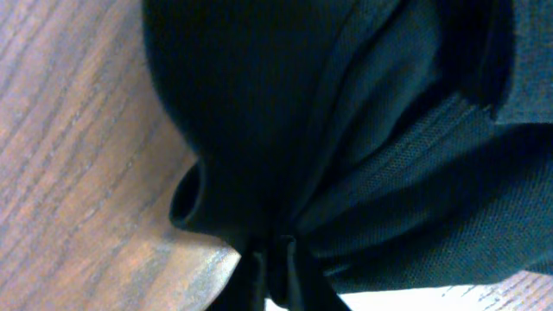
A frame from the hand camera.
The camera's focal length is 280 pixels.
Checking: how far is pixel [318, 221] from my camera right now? 100 mm
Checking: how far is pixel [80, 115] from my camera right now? 103 mm
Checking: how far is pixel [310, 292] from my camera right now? 62 mm
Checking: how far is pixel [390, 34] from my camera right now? 91 mm
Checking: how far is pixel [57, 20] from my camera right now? 99 mm
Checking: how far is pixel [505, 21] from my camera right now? 83 mm
